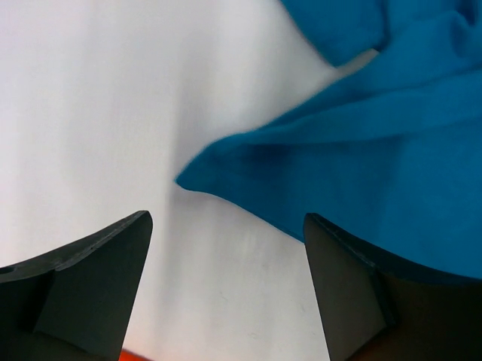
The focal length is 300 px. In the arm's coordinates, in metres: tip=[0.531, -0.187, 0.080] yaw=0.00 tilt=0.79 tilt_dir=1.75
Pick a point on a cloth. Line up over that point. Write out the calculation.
Cloth: pixel (379, 154)
Where the gripper would land: (242, 203)
Gap right in the image ≈ 0.083 m
Gap up in the image ≈ 0.032 m
Image right, in the arm's axes = (cos(yaw), sin(yaw)) = (cos(0.00), sin(0.00)) = (1.000, 0.000)
Image up, in the arm's axes = (-sin(yaw), cos(yaw)) = (0.000, 1.000)
Move = gap right * image right + gap up * image up = 0.083 * (1.000, 0.000) + 0.032 * (0.000, 1.000) = (0.083, 0.032) m
Goal = tip + move = (0.531, -0.187) + (0.083, 0.032) = (0.614, -0.155) m
Distance to move = sqrt(0.083^2 + 0.032^2) = 0.089 m
Lined up to begin with (within 0.02 m)? 0.089 >= 0.02, so no
